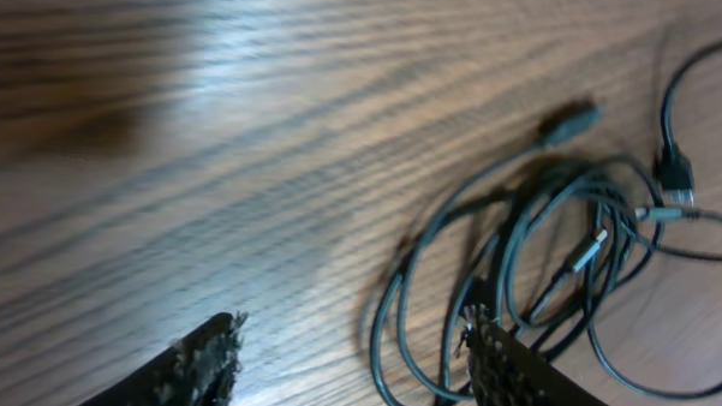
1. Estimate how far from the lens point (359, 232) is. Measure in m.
The depth is 0.161 m.
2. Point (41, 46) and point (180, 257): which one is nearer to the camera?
That's point (41, 46).
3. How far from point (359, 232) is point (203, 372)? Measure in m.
Estimated: 0.093 m.
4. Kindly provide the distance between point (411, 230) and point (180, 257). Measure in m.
approx 0.094 m
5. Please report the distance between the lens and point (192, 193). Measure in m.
Approximately 0.126 m.
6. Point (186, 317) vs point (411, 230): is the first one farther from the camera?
Nope.
